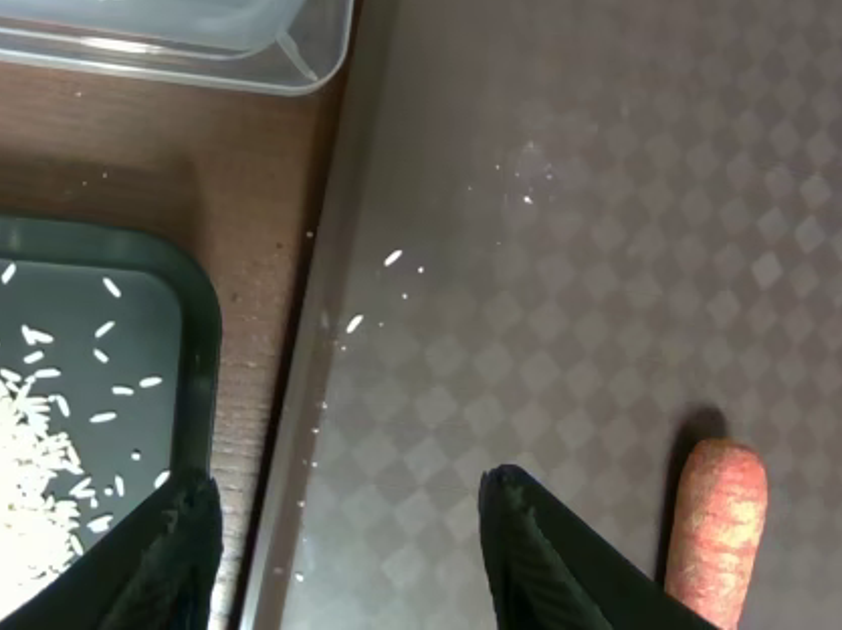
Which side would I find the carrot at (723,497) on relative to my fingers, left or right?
right
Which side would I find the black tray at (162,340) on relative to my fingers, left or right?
left
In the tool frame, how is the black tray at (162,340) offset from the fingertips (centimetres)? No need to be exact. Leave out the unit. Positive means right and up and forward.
(-5, -4, 10)
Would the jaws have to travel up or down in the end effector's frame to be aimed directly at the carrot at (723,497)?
down
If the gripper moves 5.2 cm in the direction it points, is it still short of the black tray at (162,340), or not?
Yes.
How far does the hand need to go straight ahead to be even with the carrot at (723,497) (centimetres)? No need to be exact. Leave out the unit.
9
